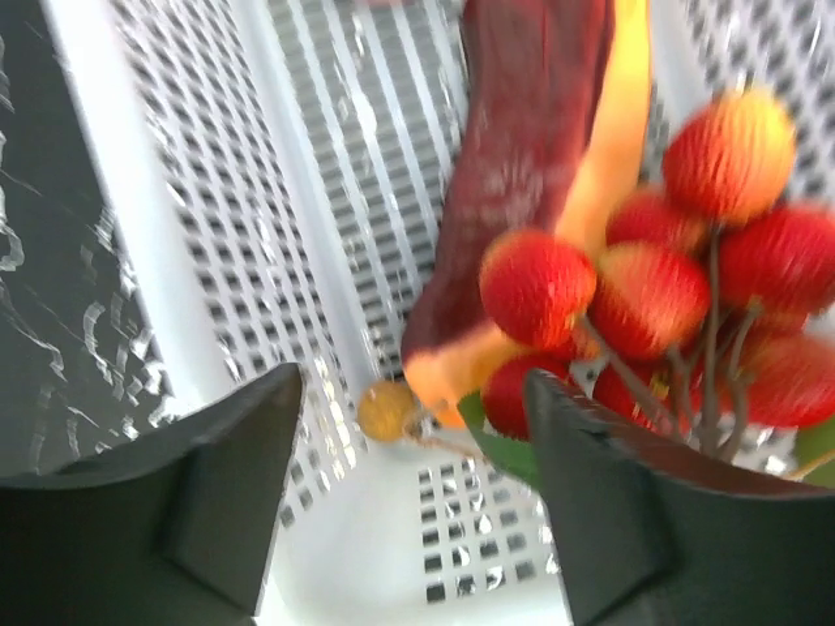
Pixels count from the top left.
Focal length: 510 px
### If the hand sits mid-frame, which side of it, left or right, has more room to spare because of the red berries @ column 652, row 300?
left

### Moving the red berries @ column 652, row 300 the greatest distance sideways to touch a side border, which border, right or left, would it touch?
left

